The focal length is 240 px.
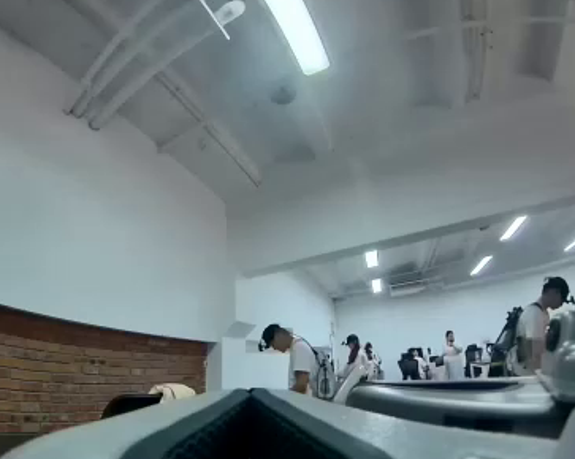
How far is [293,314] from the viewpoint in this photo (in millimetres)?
3852

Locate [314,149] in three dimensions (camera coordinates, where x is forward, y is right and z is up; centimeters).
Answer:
(253.7, 28.9, 84.2)

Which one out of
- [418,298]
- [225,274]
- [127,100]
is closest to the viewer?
[127,100]

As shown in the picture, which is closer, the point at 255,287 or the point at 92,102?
the point at 92,102

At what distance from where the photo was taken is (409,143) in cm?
226.7

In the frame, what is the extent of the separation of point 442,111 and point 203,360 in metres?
3.48

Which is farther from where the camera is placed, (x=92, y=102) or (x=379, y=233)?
(x=379, y=233)

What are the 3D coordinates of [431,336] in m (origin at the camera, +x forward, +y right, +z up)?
(5.497, 3.877, -2.622)

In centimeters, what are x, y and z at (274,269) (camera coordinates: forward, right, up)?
(241.5, -12.5, -41.0)

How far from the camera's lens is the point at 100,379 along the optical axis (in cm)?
102.8

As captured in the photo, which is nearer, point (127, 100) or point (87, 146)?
point (87, 146)

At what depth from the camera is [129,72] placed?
1.34 metres

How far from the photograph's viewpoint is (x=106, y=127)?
4.924ft

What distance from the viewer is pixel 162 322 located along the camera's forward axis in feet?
5.04

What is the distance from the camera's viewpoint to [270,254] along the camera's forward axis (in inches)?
93.05

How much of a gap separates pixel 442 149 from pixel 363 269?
149.33 inches

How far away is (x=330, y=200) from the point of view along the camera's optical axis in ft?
7.67

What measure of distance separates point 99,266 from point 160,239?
599 mm

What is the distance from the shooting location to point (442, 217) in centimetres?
188.5

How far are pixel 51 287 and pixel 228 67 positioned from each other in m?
1.96

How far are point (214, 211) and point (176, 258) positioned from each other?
88.0cm

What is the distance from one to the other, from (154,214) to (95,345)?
43.35 inches

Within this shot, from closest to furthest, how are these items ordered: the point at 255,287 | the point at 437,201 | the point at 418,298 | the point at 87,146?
the point at 87,146 → the point at 437,201 → the point at 255,287 → the point at 418,298
